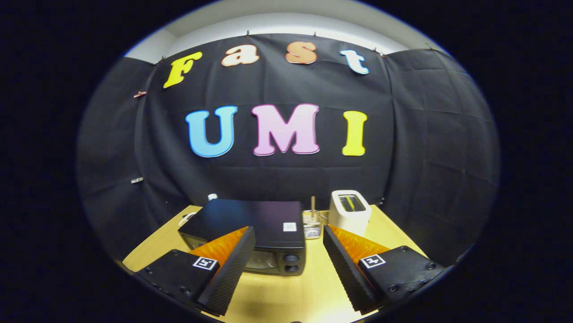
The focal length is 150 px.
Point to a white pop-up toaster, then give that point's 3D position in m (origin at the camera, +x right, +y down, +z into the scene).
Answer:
(350, 211), at (0.206, 0.173, 0.457)

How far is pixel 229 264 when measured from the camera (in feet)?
0.225

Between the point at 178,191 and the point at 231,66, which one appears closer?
the point at 231,66

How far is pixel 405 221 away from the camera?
761mm

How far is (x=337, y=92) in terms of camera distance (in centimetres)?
79.9

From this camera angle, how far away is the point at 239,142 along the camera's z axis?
2.670 feet

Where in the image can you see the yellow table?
(291, 291)

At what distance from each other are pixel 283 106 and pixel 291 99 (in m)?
0.070

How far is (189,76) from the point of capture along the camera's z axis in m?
0.667

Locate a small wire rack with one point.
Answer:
(312, 224)

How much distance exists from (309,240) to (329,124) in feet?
2.382

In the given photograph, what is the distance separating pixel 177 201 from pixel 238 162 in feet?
1.955

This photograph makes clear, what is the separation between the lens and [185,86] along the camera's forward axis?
685mm

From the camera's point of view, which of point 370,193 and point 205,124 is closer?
point 205,124

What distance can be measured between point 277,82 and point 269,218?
0.843 meters

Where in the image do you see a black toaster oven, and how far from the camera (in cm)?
[250,222], 35.6 cm

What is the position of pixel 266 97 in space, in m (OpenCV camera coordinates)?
(-0.144, -0.474, 0.773)

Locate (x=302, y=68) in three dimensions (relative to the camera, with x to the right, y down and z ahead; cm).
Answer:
(8.1, -73.3, 74.7)

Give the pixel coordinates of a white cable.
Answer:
(186, 219)

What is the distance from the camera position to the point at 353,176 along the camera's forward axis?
3.005ft

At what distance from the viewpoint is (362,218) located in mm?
426
